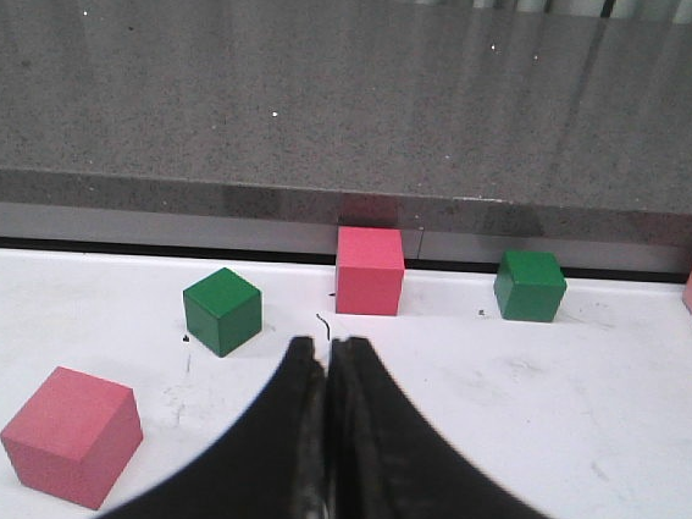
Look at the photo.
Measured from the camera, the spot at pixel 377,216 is 58.4 cm away.
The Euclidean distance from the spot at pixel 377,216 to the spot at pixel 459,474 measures 51.5 cm.
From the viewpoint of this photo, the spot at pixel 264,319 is 55.7 cm away.
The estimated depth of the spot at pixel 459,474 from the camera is 7.4 cm.
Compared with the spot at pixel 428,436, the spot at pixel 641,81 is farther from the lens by 75.3 cm.
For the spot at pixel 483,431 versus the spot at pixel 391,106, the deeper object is the spot at pixel 391,106.
